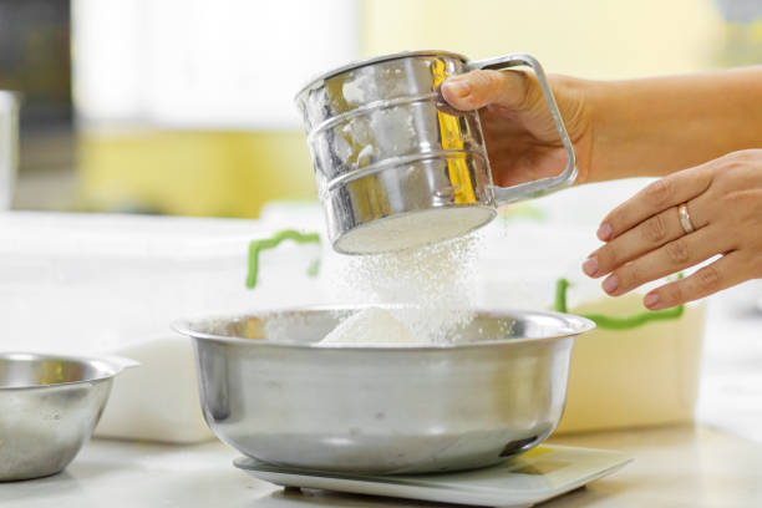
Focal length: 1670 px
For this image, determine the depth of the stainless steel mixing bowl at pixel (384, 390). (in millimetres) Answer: 970 millimetres.
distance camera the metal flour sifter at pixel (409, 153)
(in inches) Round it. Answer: 39 inches.
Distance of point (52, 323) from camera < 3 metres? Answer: Yes.
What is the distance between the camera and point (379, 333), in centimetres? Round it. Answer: 103 centimetres.
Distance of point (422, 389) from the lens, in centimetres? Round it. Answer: 97 centimetres.
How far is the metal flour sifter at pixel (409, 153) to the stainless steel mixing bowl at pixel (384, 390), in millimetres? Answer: 141 millimetres.
